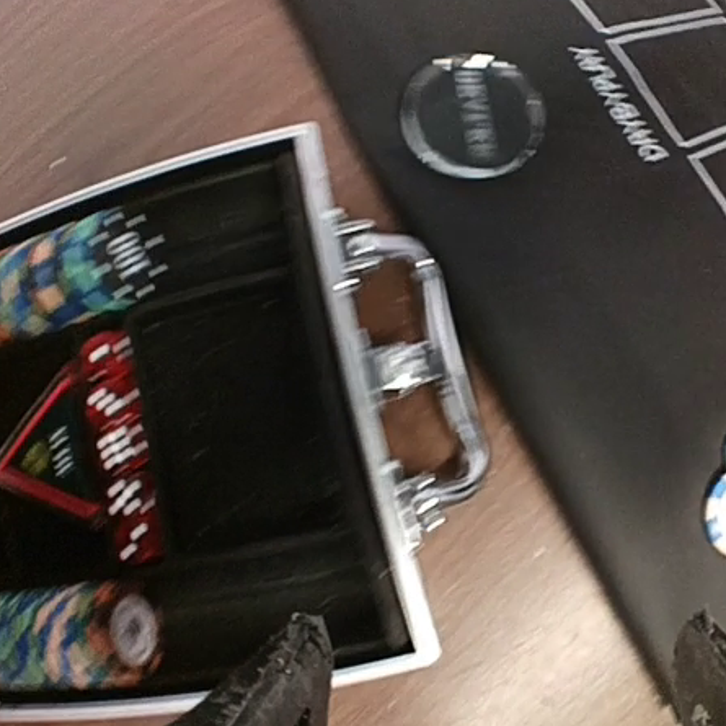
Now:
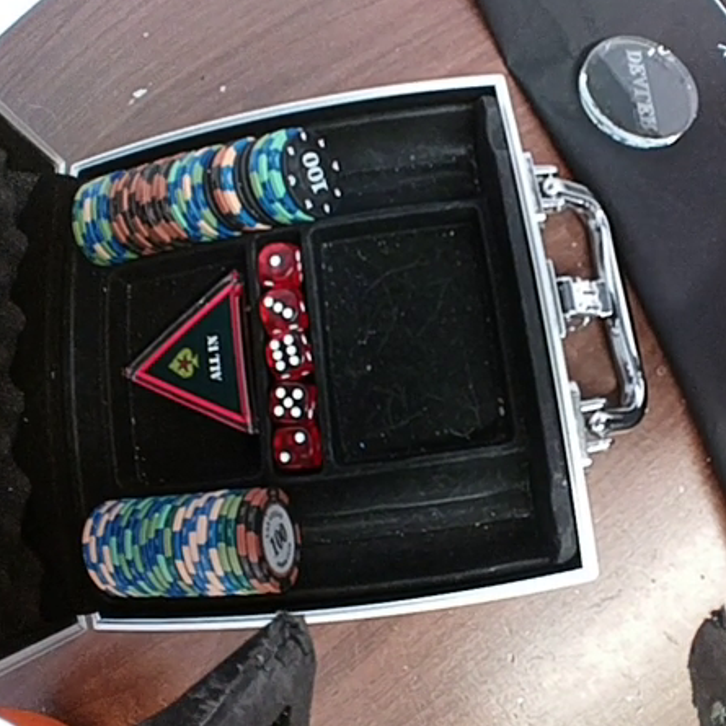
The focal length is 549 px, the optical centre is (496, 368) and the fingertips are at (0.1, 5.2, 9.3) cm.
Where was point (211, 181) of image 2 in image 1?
[28, 280]
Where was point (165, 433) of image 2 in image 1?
[27, 528]
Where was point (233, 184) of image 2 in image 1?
[50, 280]
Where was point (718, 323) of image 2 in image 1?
[571, 370]
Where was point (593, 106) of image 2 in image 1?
[418, 141]
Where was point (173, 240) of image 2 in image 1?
[6, 340]
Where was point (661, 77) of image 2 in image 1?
[500, 95]
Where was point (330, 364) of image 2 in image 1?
[162, 453]
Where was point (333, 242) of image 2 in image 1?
[153, 326]
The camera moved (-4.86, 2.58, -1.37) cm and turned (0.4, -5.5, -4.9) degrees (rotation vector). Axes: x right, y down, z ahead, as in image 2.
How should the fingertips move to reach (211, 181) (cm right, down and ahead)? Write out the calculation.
Match in image 1: (28, 280)
Lens distortion: too large to triangulate
Depth ~ 18.7 cm
Right of the camera ~ -11.2 cm
Down from the camera ~ -7.3 cm
From the fingertips = (right, down, depth) - fingertips = (-11.2, -7.3, 18.7) - (0.1, 5.2, 9.3) = (-11.3, -12.5, 9.4) cm
If I closed now, would that point be between the fingertips? no
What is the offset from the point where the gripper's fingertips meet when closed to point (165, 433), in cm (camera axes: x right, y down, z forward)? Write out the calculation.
Match in image 1: (27, 528)
Lens distortion: too large to triangulate
Depth ~ 20.2 cm
Right of the camera ~ -13.9 cm
Down from the camera ~ 2.7 cm
From the fingertips = (right, down, depth) - fingertips = (-13.9, 2.7, 20.2) - (0.1, 5.2, 9.3) = (-14.0, -2.5, 10.9) cm
If I closed now, would that point be between the fingertips? no
